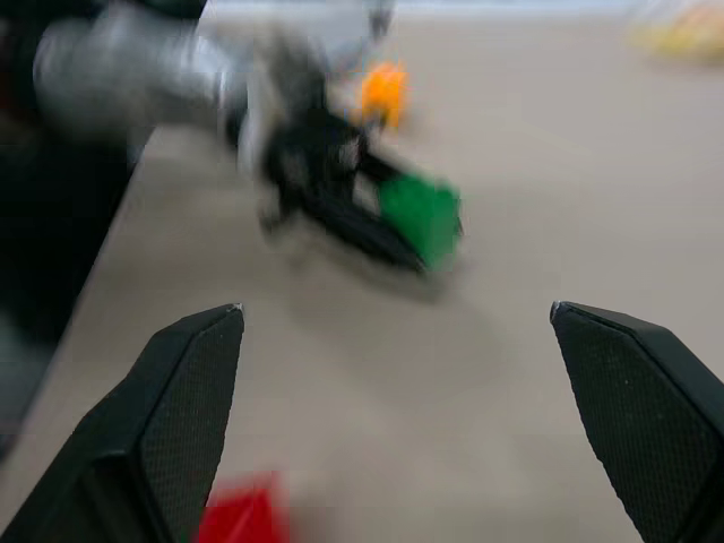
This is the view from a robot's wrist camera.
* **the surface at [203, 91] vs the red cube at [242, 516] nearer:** The red cube at [242, 516]
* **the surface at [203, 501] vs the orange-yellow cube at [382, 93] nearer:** The surface at [203, 501]
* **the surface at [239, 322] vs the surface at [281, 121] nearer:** The surface at [239, 322]
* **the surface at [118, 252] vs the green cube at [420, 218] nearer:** The green cube at [420, 218]
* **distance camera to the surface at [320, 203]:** 24 cm
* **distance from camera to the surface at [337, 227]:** 24 cm
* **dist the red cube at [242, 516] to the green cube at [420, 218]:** 15 cm
